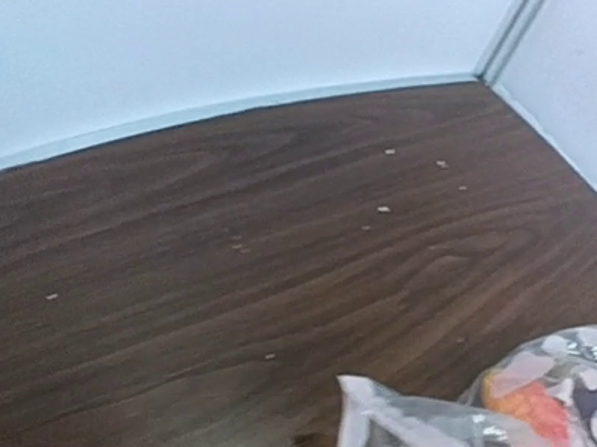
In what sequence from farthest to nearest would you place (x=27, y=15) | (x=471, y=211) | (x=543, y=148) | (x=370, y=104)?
(x=543, y=148) → (x=370, y=104) → (x=471, y=211) → (x=27, y=15)

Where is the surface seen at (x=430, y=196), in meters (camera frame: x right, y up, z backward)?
(0.125, 0.027, -0.474)

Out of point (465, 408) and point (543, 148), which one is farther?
point (543, 148)

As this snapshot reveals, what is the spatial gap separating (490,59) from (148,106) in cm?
51.0

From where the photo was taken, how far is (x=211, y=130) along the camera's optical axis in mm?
466

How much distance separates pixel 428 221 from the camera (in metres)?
0.450

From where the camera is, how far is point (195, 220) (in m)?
0.390

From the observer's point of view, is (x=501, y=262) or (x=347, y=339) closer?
(x=347, y=339)

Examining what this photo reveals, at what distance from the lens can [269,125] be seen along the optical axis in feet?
1.602

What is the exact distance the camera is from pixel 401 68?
2.038 ft

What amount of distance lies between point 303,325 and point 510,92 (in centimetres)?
55.7

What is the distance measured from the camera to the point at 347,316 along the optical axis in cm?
36.1

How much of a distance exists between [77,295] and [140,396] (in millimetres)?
85

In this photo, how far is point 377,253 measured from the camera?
0.409 m

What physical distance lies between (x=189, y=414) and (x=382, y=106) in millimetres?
403

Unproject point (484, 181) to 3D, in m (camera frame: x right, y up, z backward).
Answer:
(0.197, 0.048, -0.516)

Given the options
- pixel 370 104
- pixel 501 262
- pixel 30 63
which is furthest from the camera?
pixel 370 104

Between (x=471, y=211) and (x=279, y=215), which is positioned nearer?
(x=279, y=215)

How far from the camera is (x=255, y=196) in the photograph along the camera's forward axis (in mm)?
421

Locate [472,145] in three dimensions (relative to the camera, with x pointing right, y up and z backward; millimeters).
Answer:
(198, 94, -558)

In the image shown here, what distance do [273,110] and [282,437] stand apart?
327 millimetres

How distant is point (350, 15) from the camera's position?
0.510 meters

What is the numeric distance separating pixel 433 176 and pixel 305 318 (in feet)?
0.737
